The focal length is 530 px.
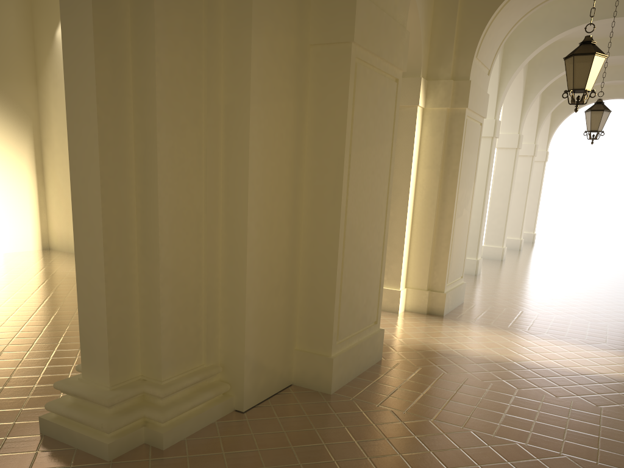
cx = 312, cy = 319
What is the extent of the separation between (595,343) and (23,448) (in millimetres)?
8025

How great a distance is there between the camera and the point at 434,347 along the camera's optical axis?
7831 millimetres

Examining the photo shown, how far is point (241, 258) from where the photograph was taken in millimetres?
4975

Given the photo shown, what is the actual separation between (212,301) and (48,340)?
3.40 meters

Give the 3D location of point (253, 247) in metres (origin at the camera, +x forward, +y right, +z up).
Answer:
(5.00, -0.55, 0.67)

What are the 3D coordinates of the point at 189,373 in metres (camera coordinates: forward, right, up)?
(4.98, -1.14, -0.51)

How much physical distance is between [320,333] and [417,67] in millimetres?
5408

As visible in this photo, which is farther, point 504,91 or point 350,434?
point 504,91

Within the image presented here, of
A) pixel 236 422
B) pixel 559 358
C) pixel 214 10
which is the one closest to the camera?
pixel 214 10

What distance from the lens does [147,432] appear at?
4602mm

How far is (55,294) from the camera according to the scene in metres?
9.77

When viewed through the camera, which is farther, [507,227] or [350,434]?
[507,227]

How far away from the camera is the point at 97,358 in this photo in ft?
14.9

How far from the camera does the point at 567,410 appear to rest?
230 inches

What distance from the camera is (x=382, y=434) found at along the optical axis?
16.6ft

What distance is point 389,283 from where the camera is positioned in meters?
9.76

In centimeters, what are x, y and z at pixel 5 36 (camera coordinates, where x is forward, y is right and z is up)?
(1299, -745, 689)

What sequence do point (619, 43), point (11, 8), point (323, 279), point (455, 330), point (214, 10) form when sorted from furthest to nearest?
1. point (619, 43)
2. point (11, 8)
3. point (455, 330)
4. point (323, 279)
5. point (214, 10)

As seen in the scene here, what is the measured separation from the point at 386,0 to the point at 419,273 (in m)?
5.03

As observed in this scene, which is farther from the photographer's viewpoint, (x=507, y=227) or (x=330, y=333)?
(x=507, y=227)

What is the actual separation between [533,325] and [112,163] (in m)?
7.69

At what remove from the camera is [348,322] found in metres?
6.13

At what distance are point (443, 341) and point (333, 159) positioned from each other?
3832 mm
